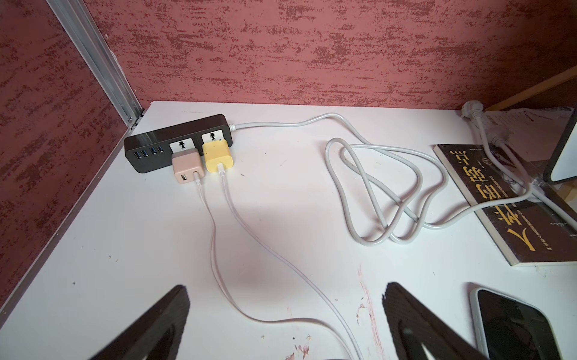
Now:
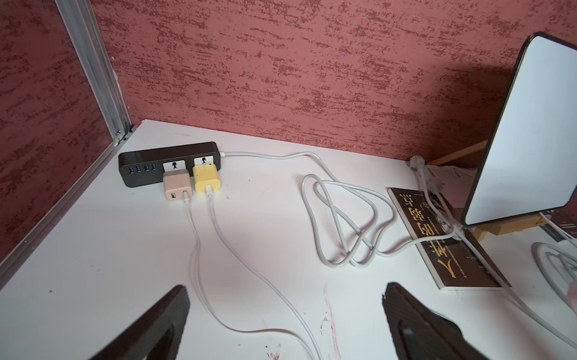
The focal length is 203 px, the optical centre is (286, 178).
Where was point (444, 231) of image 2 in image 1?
[515, 192]
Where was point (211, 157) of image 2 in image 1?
[220, 132]
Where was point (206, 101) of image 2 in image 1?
[211, 70]
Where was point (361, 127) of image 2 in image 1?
[395, 73]
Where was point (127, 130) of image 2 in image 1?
[138, 116]
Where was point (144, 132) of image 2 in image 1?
[153, 114]
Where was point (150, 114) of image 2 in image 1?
[157, 94]
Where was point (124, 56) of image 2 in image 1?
[117, 31]
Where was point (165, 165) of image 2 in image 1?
[172, 145]
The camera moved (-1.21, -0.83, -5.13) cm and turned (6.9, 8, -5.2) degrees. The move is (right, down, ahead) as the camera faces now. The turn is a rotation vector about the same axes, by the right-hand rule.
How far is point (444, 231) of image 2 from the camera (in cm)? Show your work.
Match in image 1: (515, 192)
Lens distortion: small
Corrected for the turn = (515, 192) rotated by (-6.9, -8, 5.2) degrees = (460, 231)
Parallax in x = 460 - 444 = 16 px
Pixels from centre = 460 - 286 = 174 px
Depth = (focal length · move right - pixels from centre · move ahead) / parallax = (203 · (-1.21) - 174 · (-5.13)) / 16 = (-245.63 - (-892.62)) / 16 = 646.99 / 16 = 40.4 cm
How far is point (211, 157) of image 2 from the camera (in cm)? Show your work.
Match in image 1: (220, 132)
Lens distortion: small
Corrected for the turn = (220, 132) rotated by (-6.9, -8, 5.2) degrees = (192, 148)
Parallax in x = 192 - 211 = -19 px
Pixels from centre = 192 - 286 = -94 px
Depth = (focal length · move right - pixels from centre · move ahead) / parallax = (203 · (-1.21) - (-94) · (-5.13)) / (-19) = (-245.63 - 482.22) / (-19) = -727.85 / (-19) = 38.3 cm
